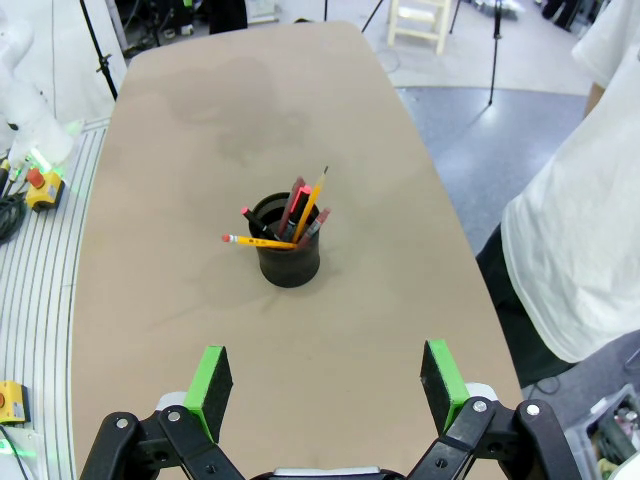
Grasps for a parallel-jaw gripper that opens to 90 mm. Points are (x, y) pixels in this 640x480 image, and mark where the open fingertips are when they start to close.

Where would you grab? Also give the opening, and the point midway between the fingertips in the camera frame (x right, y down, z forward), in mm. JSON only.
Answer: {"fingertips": [[272, 236], [331, 257]], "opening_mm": 74, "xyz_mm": [-23, -4, 422]}

